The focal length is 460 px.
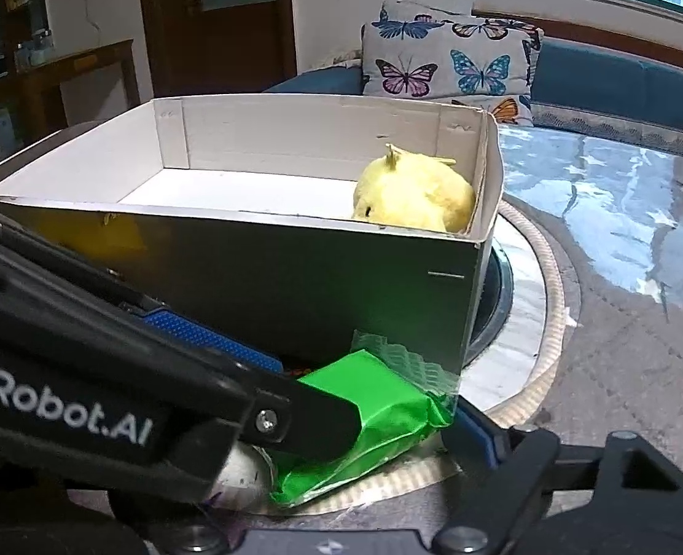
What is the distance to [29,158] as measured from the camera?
0.54 meters

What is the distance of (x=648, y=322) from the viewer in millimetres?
201

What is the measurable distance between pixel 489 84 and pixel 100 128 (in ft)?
4.58

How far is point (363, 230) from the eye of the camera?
0.15m

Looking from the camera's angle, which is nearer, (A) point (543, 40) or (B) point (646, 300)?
(B) point (646, 300)

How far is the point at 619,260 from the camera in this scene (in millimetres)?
251

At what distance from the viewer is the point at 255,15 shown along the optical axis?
2038 millimetres

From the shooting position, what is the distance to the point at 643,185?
0.36 meters

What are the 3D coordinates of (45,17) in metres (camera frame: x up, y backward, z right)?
(1.660, -2.070, -1.838)

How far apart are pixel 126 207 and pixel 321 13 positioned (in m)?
1.99

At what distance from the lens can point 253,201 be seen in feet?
1.05

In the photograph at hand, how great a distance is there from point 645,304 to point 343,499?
0.19m

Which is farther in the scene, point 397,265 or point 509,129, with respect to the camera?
point 509,129

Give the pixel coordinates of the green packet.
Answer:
[366, 410]

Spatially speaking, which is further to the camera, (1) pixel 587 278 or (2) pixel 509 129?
(2) pixel 509 129

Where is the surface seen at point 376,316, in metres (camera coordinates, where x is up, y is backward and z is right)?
(-0.014, -0.169, 0.013)

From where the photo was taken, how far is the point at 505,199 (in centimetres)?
32.4
